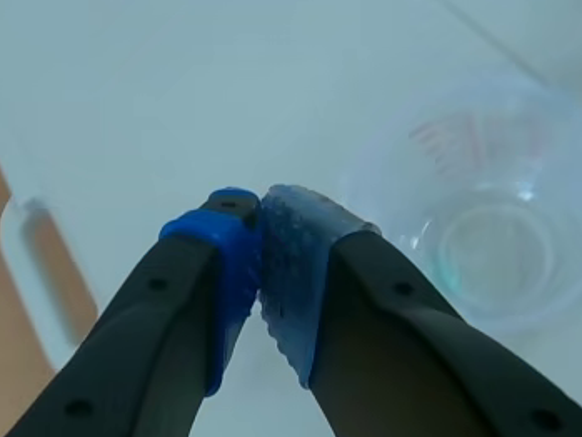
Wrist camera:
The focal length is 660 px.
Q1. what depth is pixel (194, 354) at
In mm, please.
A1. 100 millimetres.

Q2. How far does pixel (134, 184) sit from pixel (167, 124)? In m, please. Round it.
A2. 0.04 metres.

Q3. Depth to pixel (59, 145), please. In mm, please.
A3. 413 millimetres.

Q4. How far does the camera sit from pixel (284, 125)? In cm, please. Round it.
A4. 38 centimetres.

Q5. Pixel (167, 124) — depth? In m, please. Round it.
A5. 0.40 metres.

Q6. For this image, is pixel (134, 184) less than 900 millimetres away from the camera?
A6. Yes.

